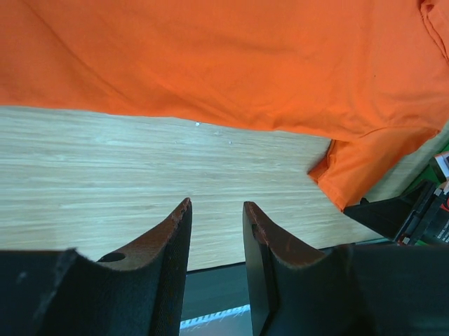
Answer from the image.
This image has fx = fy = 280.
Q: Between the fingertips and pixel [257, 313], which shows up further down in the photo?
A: Pixel [257, 313].
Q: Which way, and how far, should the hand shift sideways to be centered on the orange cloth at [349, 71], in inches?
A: Right by 5.7 in.
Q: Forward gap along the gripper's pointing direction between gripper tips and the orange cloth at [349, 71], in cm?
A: About 19.7 cm.
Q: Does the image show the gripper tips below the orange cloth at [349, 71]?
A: Yes.
